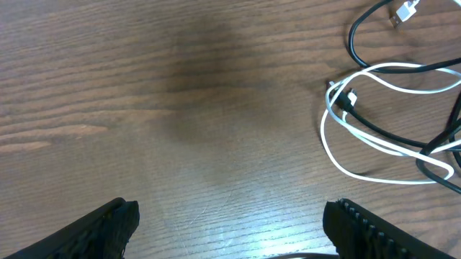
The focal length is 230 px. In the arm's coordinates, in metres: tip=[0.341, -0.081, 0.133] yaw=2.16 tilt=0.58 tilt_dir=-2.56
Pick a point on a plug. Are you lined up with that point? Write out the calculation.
Plug: at (405, 11)
Spot straight below the gripper: (229, 179)
Error right in the picture ≈ 0.180 m
Error up in the picture ≈ 0.176 m
Picture right, in the arm's axes = (cos(yaw), sin(yaw)) = (cos(2.16), sin(2.16)) = (-0.556, 0.831)
Picture up, in the arm's axes = (-sin(yaw), cos(yaw)) = (-0.831, -0.556)
Move = error right × picture right + error up × picture up = 0.180 × (-0.556, 0.831) + 0.176 × (-0.831, -0.556) = (-0.246, 0.052) m
Goal = tip + move = (0.341, -0.081) + (-0.246, 0.052) = (0.095, -0.029) m
Length of the move = √((-0.246)² + 0.052²) = 0.251 m
Lined up (within 0.02 m)? 0.251 ≥ 0.02, so no
